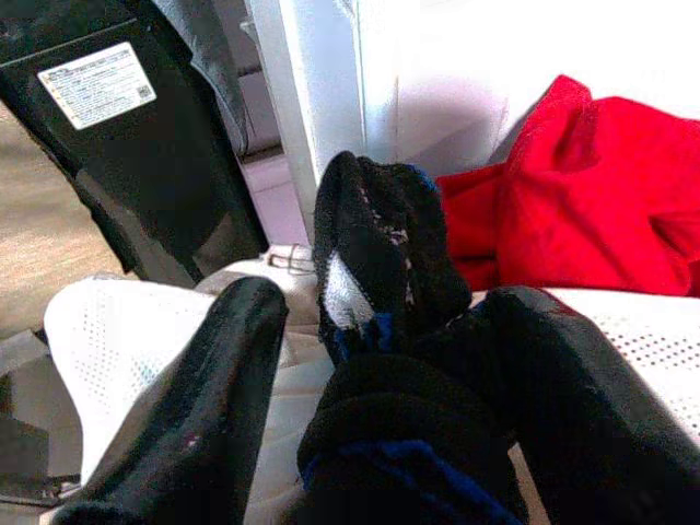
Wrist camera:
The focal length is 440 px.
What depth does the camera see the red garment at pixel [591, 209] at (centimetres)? It's about 14.7cm away.
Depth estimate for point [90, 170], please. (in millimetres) The camera is 383mm from point [90, 170].
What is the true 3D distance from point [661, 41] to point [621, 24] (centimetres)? Just about 3.4cm.
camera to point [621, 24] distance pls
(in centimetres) That's 19.7cm.
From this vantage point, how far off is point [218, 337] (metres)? That's 0.073m.
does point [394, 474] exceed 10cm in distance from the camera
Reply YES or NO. NO
